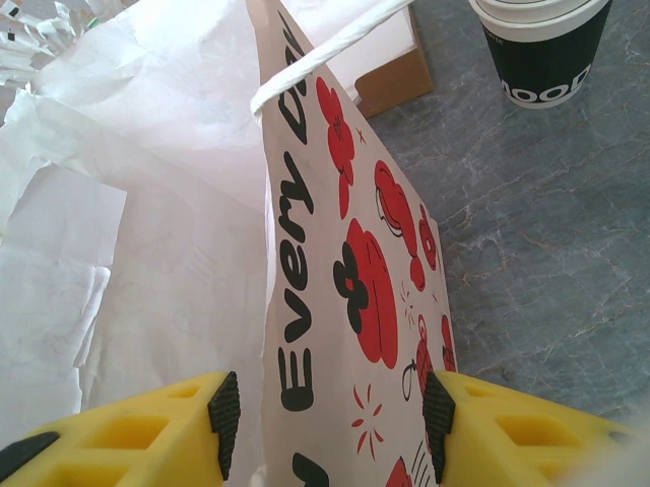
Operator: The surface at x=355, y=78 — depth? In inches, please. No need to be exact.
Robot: About 14 in
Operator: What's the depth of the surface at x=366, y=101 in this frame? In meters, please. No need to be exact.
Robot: About 0.38 m
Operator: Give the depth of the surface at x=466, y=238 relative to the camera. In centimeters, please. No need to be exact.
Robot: About 32 cm
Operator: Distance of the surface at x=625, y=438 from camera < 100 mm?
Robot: Yes
